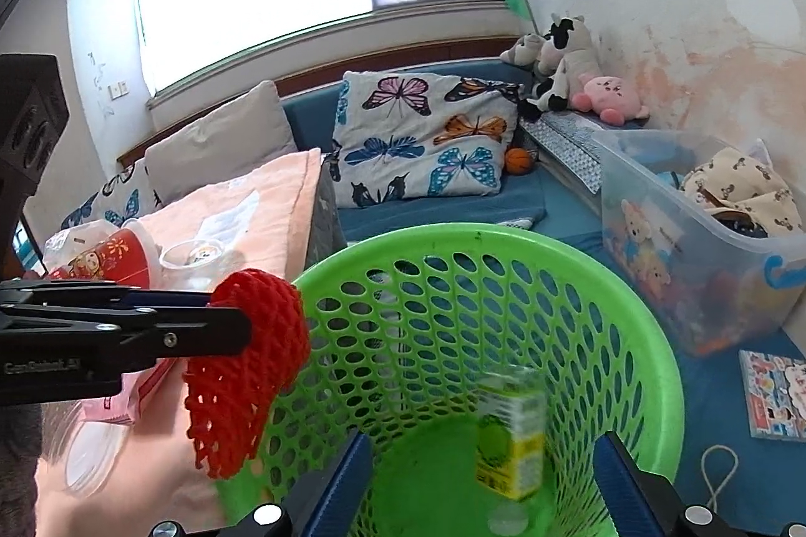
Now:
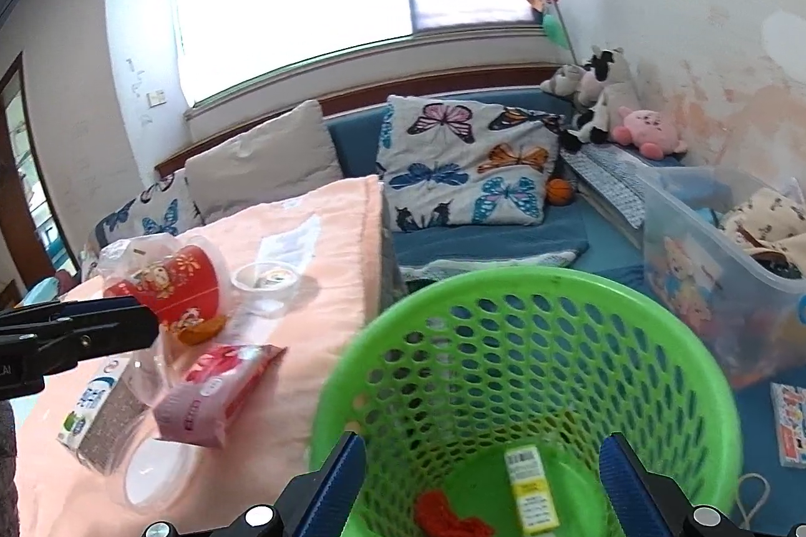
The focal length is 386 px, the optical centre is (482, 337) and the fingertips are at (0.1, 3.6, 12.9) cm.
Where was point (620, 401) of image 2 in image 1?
[557, 368]
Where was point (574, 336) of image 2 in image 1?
[503, 297]
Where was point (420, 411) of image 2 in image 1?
[344, 383]
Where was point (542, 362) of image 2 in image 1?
[473, 327]
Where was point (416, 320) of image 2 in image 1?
[330, 286]
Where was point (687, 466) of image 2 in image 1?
[627, 438]
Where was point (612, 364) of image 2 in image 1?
[546, 326]
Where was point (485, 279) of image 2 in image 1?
[401, 239]
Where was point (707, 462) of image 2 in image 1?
[644, 433]
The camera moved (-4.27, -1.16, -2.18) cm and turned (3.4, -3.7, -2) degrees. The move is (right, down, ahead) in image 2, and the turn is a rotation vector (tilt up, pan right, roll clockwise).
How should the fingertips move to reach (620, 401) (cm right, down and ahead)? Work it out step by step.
Match in image 1: (557, 368)
Lens distortion: too large to triangulate
Depth ≈ 33.2 cm
Right of the camera ≈ 12.6 cm
Down from the camera ≈ 5.9 cm
Offset = (right, down, depth) − fingertips = (12.6, 5.9, 33.2) − (0.1, 3.6, 12.9) = (12.5, 2.3, 20.3) cm
Between the fingers? no
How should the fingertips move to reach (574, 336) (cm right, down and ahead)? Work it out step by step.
Match in image 1: (503, 297)
Lens distortion: small
Corrected for the turn = (503, 297) rotated by (-3.4, 3.7, 2) degrees = (529, 321)
Shift in x = 529 − 574 = -45 px
Pixels from centre = 529 − 482 = 47 px
Depth = (focal length × move right − pixels from centre × move ahead) ÷ shift = (386 × (-4.27) − 47 × (-2.18)) ÷ (-45) = (-1648.22 − (-102.46)) ÷ (-45) = -1545.76 ÷ (-45) = 34.4 cm
Right of the camera ≈ 8.4 cm
Down from the camera ≈ -0.1 cm
Offset = (right, down, depth) − fingertips = (8.4, -0.1, 34.4) − (0.1, 3.6, 12.9) = (8.3, -3.7, 21.5) cm
Between the fingers? no
